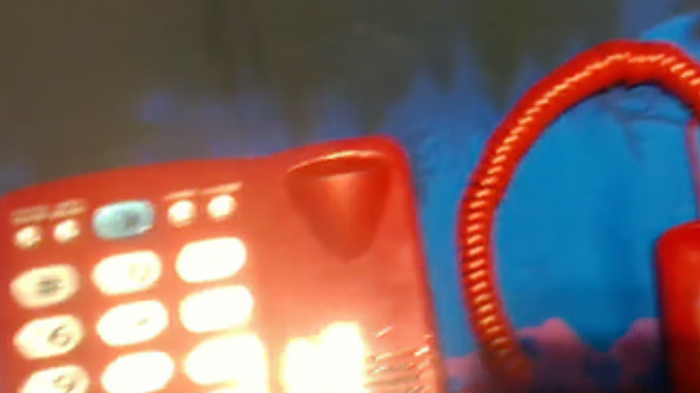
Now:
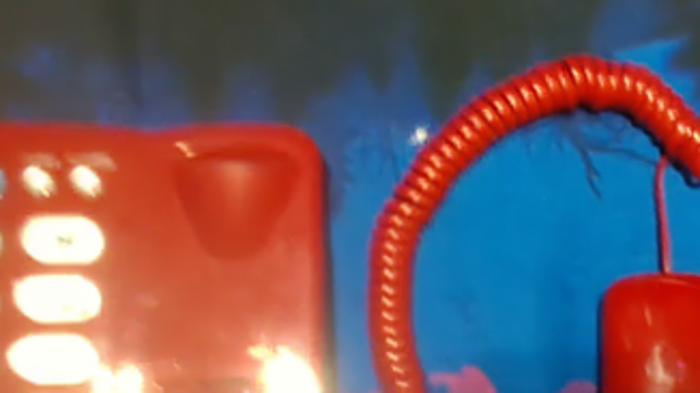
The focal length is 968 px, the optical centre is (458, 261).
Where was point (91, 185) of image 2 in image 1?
[224, 210]
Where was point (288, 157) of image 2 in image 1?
[381, 164]
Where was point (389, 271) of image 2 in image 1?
[474, 249]
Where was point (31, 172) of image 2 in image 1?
[174, 206]
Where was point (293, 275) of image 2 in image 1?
[401, 265]
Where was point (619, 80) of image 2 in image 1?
[647, 59]
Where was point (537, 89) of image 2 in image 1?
[579, 76]
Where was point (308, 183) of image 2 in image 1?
[400, 185]
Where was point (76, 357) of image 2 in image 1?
[238, 356]
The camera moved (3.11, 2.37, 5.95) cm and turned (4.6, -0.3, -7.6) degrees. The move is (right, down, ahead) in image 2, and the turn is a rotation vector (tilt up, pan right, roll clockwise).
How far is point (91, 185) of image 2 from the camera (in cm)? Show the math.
Same point in image 1: (224, 210)
Lens distortion: small
Without the rotation = (224, 210) rotated by (-4.6, 0.3, 7.6) degrees = (233, 257)
Disparity in x = 233 − 91 = 142 px
Pixels from centre = 233 − 458 = -225 px
Depth = (focal length × move right − pixels from centre × move ahead) / disparity = (968 × 3.11 − (-225) × 5.95) / 142 = (3010.48 − (-1338.75)) / 142 = 4349.23 / 142 = 30.6 cm
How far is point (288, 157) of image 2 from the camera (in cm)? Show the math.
Same point in image 1: (381, 164)
Lens distortion: small
Without the rotation = (381, 164) rotated by (-4.6, 0.3, 7.6) degrees = (395, 233)
Disparity in x = 395 − 288 = 107 px
Pixels from centre = 395 − 458 = -63 px
Depth = (focal length × move right − pixels from centre × move ahead) / disparity = (968 × 3.11 − (-63) × 5.95) / 107 = (3010.48 − (-374.85)) / 107 = 3385.33 / 107 = 31.6 cm
